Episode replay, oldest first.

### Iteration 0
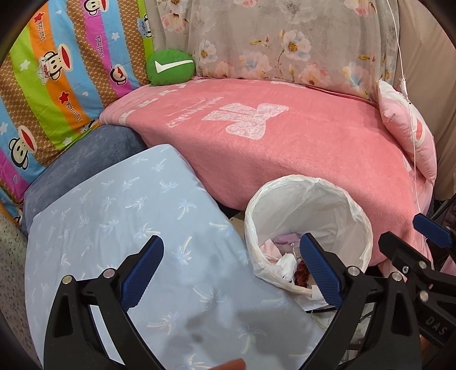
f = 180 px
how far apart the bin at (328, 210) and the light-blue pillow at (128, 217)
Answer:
My estimate is 45.0 cm.
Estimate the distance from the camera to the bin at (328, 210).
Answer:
The bin at (328, 210) sits about 36.6 cm away.
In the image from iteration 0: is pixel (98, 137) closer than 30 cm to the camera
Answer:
No
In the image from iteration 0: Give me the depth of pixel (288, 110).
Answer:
54.1 cm from the camera.

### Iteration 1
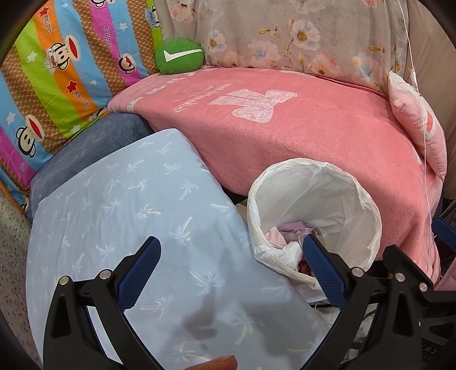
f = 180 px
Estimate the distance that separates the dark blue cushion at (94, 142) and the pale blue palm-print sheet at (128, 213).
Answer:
Approximately 55.6 cm.
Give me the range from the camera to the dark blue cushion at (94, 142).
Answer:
The dark blue cushion at (94, 142) sits about 58.7 cm away.
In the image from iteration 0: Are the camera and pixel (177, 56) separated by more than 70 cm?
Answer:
Yes
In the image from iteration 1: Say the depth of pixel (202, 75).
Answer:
Estimated at 81.8 cm.
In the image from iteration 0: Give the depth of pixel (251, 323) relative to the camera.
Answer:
It's roughly 18.7 cm from the lens.
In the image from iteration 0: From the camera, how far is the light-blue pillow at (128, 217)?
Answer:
32.7 cm from the camera.
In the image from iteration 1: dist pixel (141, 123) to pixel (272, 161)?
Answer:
About 64.4 cm.
